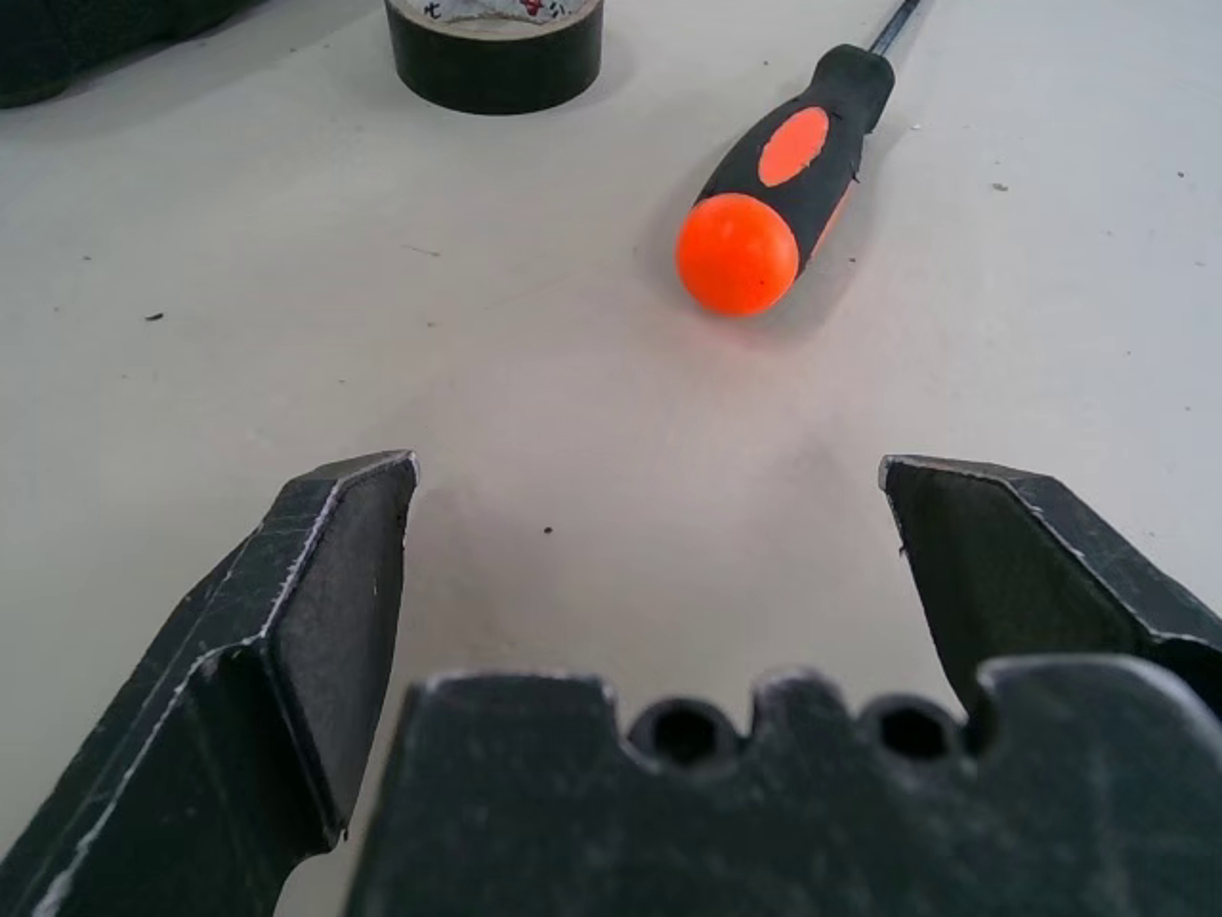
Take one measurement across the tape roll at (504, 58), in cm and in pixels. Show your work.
Physical size ≈ 5.2 cm
Edge pixels: (394, 58), (600, 58)
Size in the image = 600 - 394 = 206 px
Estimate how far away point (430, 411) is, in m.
0.135
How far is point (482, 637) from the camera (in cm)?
11.0
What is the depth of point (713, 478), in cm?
13.1
